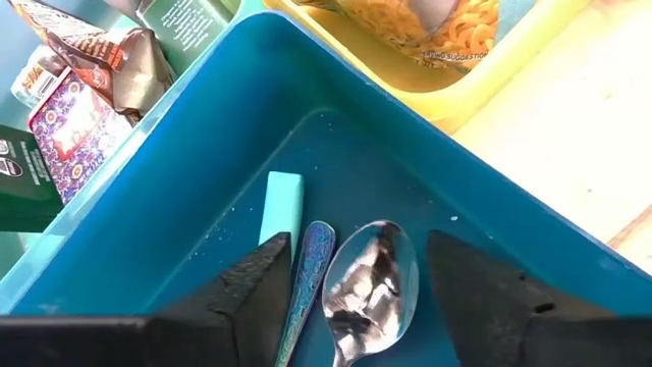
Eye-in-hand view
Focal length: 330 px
1. how far behind pixel x=444, y=136, depth-wise, is pixel x=91, y=198? [m] Number only.
0.042
2. delta depth pixel x=349, y=210 vs the spoon near x=369, y=285? [m] Number only.
0.028
3. How far does the camera sit from pixel x=290, y=43? [m] Number only.
0.132
4. depth from camera for pixel x=84, y=309
[m] Number only.
0.168
5. Estimate the camera's range to pixel x=425, y=86. [m] Number only.
0.161
6. Give me the depth of pixel x=349, y=42. [m] Number only.
0.180
7. How much distance lies between the spoon near x=369, y=285 and pixel x=425, y=86, point to point? [m] Number only.
0.099
8. need distance pixel x=290, y=43 to pixel x=444, y=136
[m] Number only.
0.076
